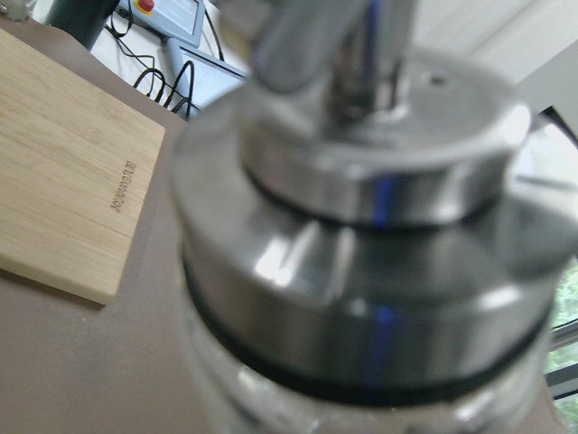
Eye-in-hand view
Quick one: depth of pixel (301,168) (inches)? Answer: About 7.8 in.
Compute the norm of the vector from pixel (98,122) to pixel (356,103). (in inches) Answer: About 12.9 in.
Tell me if pixel (356,103) is nearer to the camera than 4 in. Answer yes or no. Answer: No.
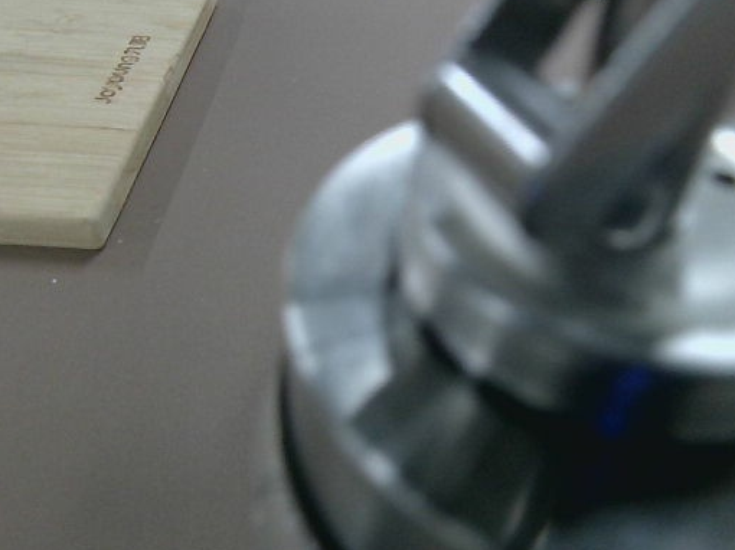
Quick one: depth of pixel (120,101) (inches)? Answer: About 13.0 in.
Compute the norm of the vector from pixel (519,143) to pixel (54,69). (in inches) Answer: About 11.3 in.
Tell me if pixel (519,143) is nearer to the camera than 10 in. Answer yes or no. Answer: Yes.
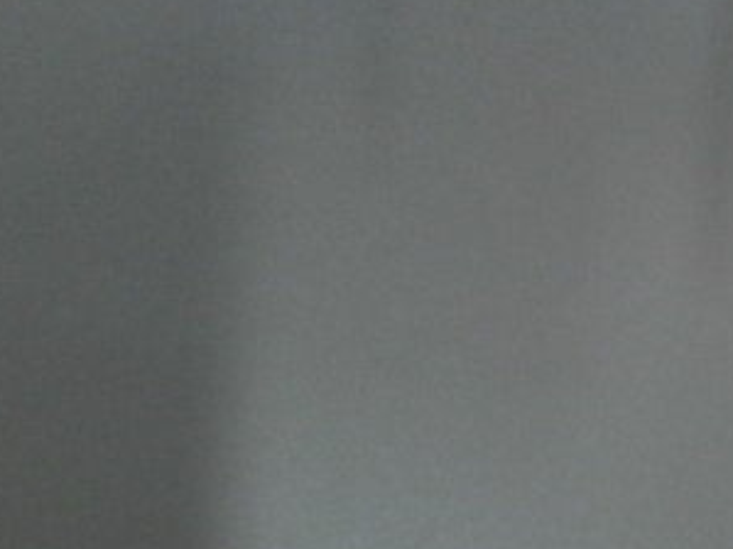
Quick one: depth of pixel (138,523) (inches)? Answer: About 13.4 in.
Compute the norm of the vector from pixel (454,493) to pixel (658,33). (in inches) Answer: About 5.9 in.
Tell me if pixel (454,493) is nearer to the camera than 6.4 in. Answer yes or no. Answer: No.
